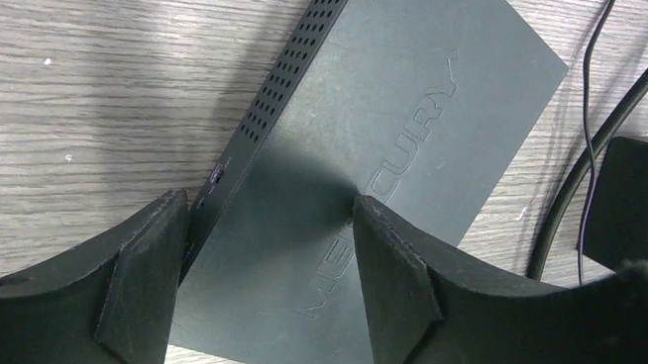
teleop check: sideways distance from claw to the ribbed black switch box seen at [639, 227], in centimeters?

It comes to 18.8 cm right.

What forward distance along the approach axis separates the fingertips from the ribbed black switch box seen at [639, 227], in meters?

Still 0.026 m.

